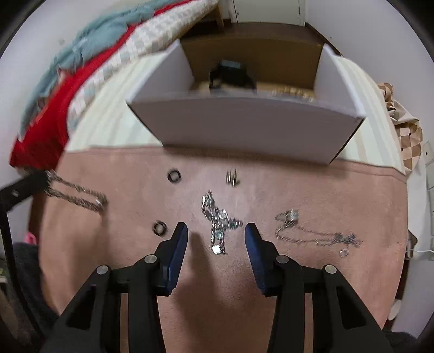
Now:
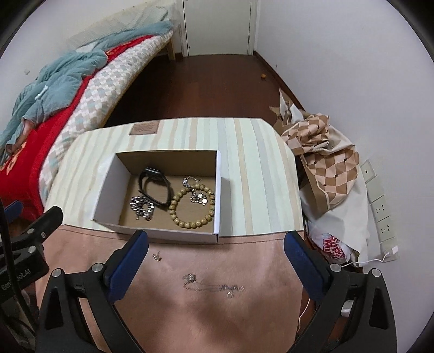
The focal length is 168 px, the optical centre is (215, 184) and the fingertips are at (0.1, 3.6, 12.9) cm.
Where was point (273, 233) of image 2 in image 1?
[390, 168]
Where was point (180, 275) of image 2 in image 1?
[270, 213]
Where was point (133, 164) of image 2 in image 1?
[202, 60]
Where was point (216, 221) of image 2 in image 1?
[356, 98]
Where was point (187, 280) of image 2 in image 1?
[283, 223]
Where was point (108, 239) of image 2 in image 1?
[147, 157]
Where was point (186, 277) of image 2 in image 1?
[281, 216]
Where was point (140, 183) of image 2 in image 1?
[210, 82]
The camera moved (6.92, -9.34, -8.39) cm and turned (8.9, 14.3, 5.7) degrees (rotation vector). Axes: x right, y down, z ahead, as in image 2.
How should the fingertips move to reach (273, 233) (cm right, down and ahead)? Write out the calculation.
In image 1: (390, 168)
Lens distortion: too large to triangulate
Depth by eye ≈ 24.8 cm
Right of the camera ≈ 9.2 cm
Down from the camera ≈ 7.9 cm
From the fingertips = (right, down, depth) - fingertips = (9.2, 7.9, 24.8) - (0.1, 3.6, 12.9) = (9.1, 4.3, 11.9) cm
Between the fingers? no
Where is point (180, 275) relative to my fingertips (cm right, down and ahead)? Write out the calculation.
In image 1: (270, 213)
Lens distortion: too large to triangulate
Depth by eye ≈ 21.9 cm
Right of the camera ≈ -5.3 cm
Down from the camera ≈ 13.5 cm
From the fingertips = (right, down, depth) - fingertips = (-5.3, 13.5, 21.9) - (0.1, 3.6, 12.9) = (-5.4, 9.9, 9.0) cm
Between the fingers? no
